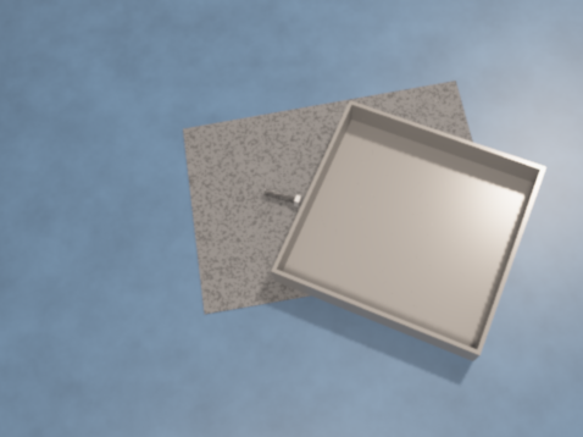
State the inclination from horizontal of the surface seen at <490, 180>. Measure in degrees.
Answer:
0 degrees.
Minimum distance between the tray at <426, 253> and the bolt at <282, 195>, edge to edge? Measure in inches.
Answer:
0.3 inches.
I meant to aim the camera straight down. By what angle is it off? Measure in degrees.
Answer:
21 degrees.
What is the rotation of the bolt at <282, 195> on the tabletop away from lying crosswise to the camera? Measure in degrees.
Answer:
18 degrees.
